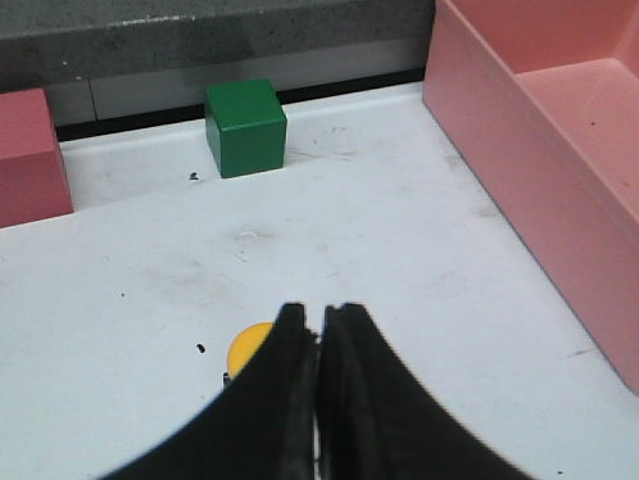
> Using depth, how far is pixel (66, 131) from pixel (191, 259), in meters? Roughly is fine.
0.15 meters.
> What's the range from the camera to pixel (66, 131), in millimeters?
474 millimeters.
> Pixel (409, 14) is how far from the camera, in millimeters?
489 millimeters.
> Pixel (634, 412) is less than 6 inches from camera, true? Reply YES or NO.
NO.
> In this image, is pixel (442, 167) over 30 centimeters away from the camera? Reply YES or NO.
YES.
